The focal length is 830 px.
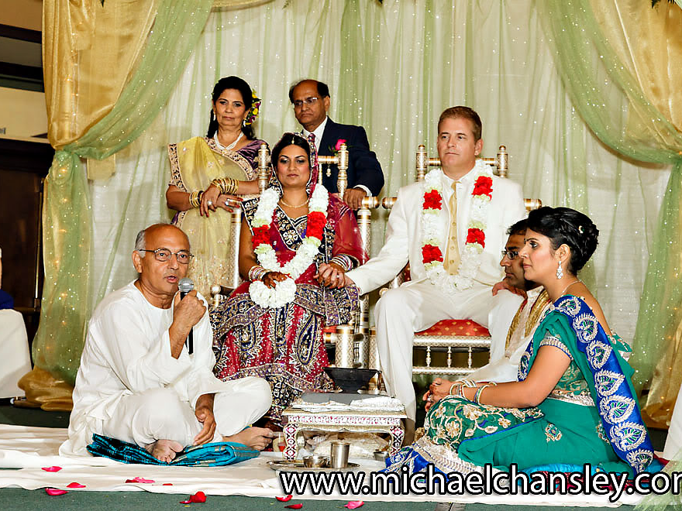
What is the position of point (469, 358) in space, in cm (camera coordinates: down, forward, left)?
(55, 443, -68)

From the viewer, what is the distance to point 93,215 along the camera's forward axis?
5.75 m

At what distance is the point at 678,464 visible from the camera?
2.61 metres

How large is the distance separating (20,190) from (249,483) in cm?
727

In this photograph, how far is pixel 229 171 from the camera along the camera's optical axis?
5.35 m

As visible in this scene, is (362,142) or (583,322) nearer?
(583,322)

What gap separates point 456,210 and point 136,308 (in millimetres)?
2037

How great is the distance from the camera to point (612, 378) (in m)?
2.88

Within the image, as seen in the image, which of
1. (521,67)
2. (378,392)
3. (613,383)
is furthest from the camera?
(521,67)

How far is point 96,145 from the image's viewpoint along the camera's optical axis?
5535 mm

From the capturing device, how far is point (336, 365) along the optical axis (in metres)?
4.14

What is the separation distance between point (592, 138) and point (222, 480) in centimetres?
375

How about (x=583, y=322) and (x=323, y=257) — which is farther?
(x=323, y=257)

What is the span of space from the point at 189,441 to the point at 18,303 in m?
6.46

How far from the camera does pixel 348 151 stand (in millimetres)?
5157

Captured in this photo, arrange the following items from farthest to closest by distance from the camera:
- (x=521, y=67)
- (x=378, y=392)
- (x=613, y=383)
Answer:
(x=521, y=67) > (x=378, y=392) > (x=613, y=383)

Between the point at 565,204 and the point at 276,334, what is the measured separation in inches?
92.5

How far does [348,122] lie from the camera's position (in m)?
5.98

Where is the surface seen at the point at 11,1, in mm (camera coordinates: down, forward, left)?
(-2394, 7775, 3101)

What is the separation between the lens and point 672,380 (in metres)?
4.82

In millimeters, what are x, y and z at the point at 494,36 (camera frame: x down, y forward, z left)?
(-1551, 5872, -1084)

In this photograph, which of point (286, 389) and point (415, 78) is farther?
point (415, 78)

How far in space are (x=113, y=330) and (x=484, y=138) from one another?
328 centimetres
